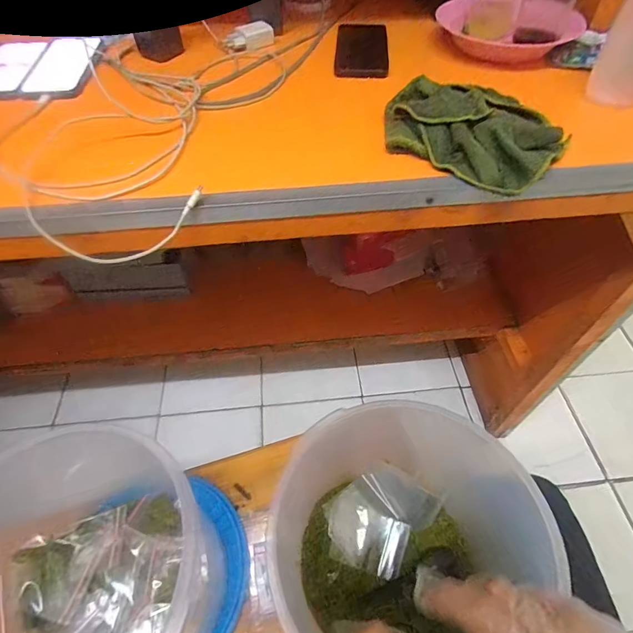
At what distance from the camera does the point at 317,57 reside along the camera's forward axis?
60.1 centimetres

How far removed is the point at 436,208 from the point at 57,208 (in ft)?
1.317

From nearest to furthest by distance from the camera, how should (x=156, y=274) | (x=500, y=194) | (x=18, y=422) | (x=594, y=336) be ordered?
(x=500, y=194) → (x=594, y=336) → (x=156, y=274) → (x=18, y=422)

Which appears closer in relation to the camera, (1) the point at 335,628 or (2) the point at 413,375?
(1) the point at 335,628

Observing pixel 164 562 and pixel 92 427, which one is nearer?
pixel 164 562

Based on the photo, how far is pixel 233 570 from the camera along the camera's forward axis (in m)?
0.539

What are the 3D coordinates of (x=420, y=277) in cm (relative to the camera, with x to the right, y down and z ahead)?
(27.2, -10.2, 103.1)

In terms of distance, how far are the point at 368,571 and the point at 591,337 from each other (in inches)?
21.34

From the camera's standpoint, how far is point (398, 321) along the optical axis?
1078mm

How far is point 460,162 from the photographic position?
42.8cm

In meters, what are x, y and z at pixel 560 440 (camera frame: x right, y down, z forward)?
(0.697, 0.354, 1.127)

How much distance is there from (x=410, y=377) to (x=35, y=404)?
113.1 cm

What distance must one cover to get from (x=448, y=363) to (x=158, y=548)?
3.222 feet

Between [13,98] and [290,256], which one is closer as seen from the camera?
[13,98]

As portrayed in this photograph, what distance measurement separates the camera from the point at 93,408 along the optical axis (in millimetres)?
1250

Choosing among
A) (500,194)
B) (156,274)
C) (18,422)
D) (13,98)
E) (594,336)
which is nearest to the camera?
(500,194)

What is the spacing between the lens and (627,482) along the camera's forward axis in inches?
42.69

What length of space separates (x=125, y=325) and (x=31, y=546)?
71.7 cm

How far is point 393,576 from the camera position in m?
0.526

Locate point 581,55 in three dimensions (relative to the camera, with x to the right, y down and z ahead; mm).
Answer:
(387, -382, 577)

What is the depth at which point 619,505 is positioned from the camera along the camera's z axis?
988 mm

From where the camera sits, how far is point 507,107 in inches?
17.86

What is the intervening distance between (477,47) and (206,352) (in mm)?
976
